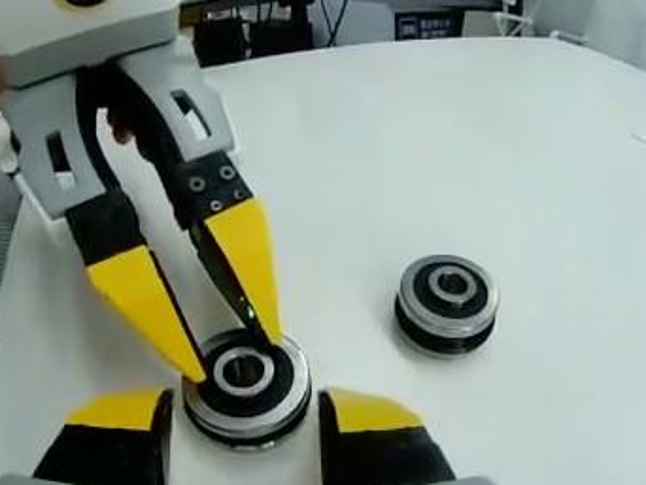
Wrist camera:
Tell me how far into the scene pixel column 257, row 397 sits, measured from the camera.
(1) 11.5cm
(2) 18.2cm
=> 1
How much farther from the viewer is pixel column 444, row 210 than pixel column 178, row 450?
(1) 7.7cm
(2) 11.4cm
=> 2
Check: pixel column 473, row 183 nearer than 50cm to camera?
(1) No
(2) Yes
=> 2
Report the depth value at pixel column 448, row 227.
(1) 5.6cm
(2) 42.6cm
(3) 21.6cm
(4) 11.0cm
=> 3
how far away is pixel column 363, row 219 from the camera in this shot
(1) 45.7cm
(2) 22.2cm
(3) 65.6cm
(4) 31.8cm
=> 2
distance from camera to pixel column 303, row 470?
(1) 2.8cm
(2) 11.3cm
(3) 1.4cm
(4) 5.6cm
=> 2
